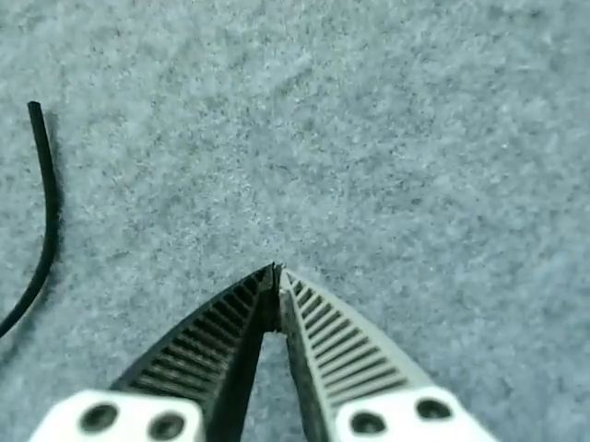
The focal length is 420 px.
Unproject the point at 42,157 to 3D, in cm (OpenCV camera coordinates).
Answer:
(-8.6, -2.2, 14.2)

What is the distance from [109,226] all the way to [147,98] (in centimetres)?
4.4

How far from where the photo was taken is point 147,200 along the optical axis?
5.39 inches

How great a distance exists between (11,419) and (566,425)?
0.177 meters

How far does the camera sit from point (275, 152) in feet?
0.426

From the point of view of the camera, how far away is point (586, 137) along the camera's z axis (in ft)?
0.377

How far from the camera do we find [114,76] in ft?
0.458

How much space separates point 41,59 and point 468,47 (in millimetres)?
140

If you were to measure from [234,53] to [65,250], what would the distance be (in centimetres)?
8.6

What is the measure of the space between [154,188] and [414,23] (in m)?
0.095

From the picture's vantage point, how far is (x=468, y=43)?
121 mm

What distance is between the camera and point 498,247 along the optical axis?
11.8cm

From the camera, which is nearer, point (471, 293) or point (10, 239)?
point (471, 293)

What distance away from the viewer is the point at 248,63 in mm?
132

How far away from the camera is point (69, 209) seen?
0.465 feet

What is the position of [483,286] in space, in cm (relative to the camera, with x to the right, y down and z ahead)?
(5.3, 1.9, 11.9)

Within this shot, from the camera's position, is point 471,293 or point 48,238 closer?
point 471,293

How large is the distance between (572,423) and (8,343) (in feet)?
0.588

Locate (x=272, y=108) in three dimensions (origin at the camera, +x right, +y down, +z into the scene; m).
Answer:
(-0.007, -0.036, 0.130)

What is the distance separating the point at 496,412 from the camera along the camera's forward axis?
0.385 ft
